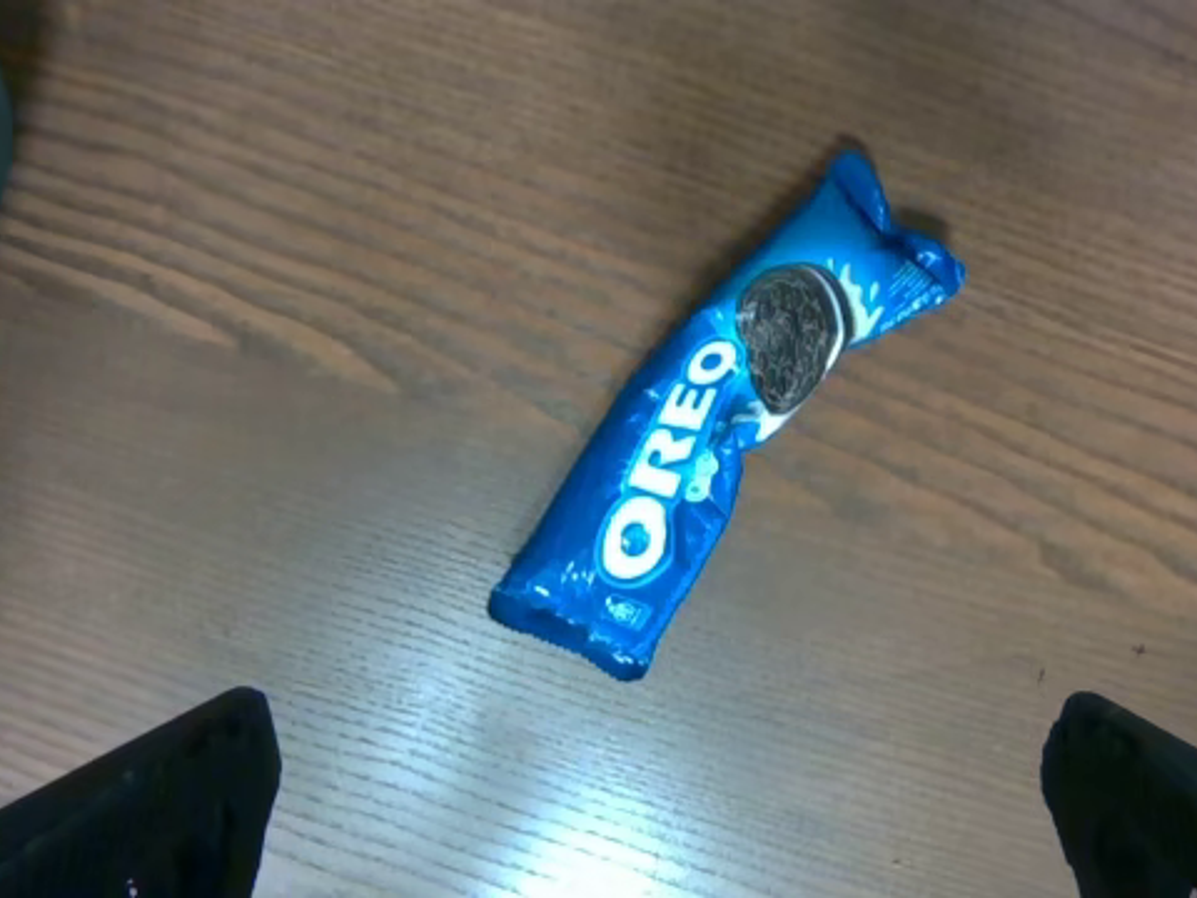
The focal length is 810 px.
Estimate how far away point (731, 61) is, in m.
0.287
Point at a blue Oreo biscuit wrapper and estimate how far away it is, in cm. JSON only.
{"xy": [846, 275], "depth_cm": 26.1}
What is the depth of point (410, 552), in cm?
29.6
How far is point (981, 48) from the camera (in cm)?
28.8
